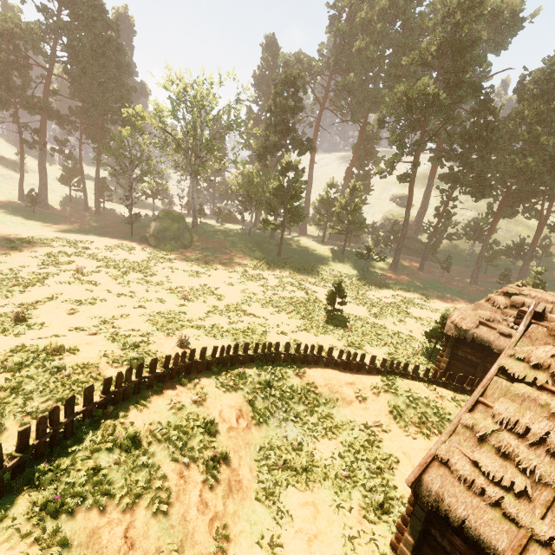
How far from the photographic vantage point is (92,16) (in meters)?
37.3

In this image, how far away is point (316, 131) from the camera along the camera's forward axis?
5703 centimetres

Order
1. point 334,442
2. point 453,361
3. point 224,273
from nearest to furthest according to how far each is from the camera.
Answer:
point 334,442
point 453,361
point 224,273

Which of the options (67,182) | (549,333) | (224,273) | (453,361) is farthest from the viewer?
(67,182)

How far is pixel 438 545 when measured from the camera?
738 centimetres

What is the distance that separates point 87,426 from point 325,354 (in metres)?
12.5

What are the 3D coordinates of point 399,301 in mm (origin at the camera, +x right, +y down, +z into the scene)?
(13398, 2622, 30516)

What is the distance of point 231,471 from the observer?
9695 mm

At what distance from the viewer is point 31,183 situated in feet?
175

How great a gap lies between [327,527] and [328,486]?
1398 mm

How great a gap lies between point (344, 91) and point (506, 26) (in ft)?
74.7

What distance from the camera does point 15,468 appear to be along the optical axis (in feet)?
21.3

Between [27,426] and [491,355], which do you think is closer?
[27,426]

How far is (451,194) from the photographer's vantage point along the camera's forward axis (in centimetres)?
3778

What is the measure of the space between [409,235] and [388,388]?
4726 cm

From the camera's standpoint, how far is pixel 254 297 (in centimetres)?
2588

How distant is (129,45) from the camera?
69188mm

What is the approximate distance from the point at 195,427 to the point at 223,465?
1.62 metres

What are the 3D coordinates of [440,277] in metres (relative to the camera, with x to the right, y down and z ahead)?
(26.12, -0.07, 44.34)

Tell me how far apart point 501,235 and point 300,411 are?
71309 mm

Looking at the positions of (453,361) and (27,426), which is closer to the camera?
(27,426)

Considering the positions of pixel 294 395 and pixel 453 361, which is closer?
pixel 294 395

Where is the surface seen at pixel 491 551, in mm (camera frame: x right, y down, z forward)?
(4658, 5981, 6047)
